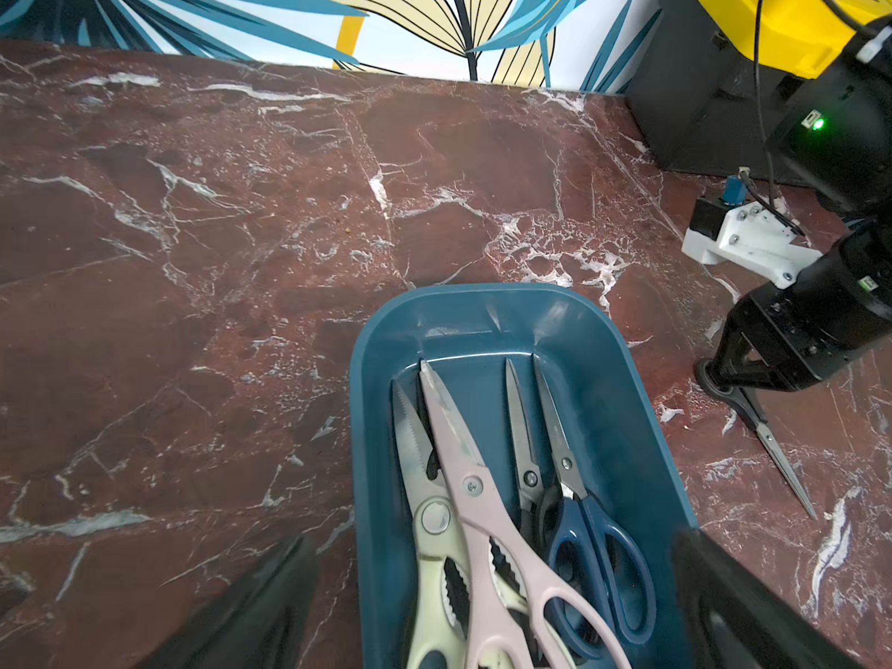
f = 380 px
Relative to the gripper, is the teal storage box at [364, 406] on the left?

yes

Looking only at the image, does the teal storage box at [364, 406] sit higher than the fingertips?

yes

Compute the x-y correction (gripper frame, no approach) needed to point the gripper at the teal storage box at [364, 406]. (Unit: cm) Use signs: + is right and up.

[-6.3, -2.5]

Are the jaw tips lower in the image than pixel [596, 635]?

no

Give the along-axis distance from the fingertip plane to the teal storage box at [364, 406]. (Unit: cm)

8.6

